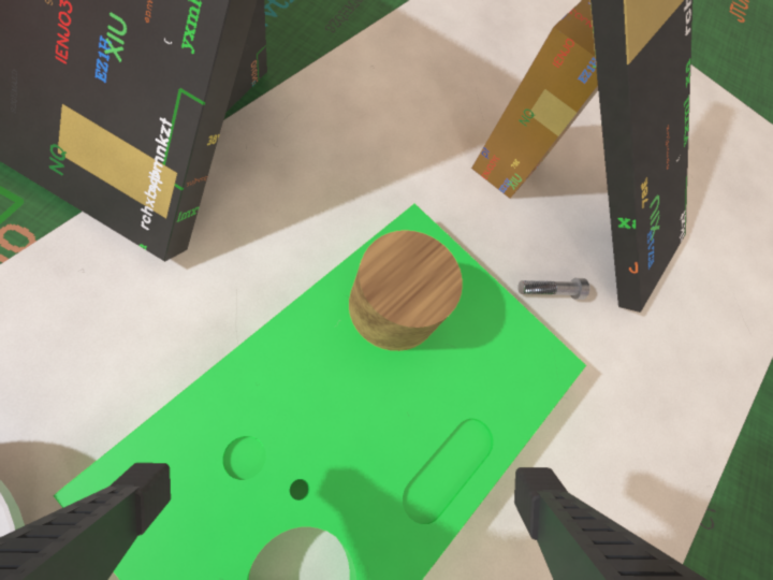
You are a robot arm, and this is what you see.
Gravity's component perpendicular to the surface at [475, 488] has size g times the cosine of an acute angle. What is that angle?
0°.
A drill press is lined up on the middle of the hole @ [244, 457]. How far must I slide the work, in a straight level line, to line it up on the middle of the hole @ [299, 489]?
25 mm.
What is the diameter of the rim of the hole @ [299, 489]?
8 mm.
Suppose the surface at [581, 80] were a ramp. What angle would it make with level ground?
90°.
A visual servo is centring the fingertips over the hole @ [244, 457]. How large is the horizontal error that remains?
34 mm.
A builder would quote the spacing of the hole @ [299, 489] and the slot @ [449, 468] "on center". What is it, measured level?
63 mm.
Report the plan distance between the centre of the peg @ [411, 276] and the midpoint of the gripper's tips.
85 mm.
